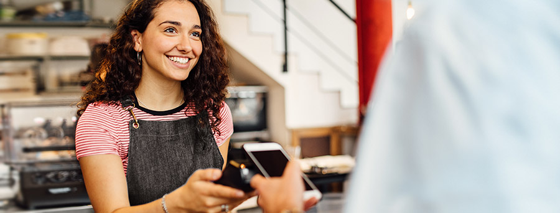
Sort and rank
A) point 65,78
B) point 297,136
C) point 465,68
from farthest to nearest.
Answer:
point 297,136 → point 65,78 → point 465,68

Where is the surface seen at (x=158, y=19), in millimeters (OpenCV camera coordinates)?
(-353, -252, 1387)

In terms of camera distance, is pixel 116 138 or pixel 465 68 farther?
pixel 116 138

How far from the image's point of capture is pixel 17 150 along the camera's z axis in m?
3.57

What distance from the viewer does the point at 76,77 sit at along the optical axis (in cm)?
409

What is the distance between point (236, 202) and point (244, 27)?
3596 mm

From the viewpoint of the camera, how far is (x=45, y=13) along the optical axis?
4.08m

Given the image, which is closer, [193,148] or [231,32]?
[193,148]

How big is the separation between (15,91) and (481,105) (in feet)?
14.1

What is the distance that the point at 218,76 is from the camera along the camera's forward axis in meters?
1.64

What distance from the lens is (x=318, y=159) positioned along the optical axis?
3.54 metres

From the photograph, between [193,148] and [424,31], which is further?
[193,148]

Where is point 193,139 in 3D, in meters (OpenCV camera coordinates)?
(-0.27, 0.10, 1.49)

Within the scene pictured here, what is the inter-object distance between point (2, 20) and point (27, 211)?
183cm

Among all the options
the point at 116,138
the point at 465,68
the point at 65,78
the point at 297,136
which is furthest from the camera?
the point at 297,136

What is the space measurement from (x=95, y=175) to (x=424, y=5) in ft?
3.47

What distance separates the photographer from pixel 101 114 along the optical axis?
1.35 m

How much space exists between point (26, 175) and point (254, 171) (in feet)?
9.34

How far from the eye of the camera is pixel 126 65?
1448 mm

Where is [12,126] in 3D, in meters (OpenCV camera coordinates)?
(-1.99, 0.15, 3.56)

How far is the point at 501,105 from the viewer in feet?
1.19

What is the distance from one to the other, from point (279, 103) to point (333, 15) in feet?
3.83

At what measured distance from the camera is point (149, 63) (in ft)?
4.71
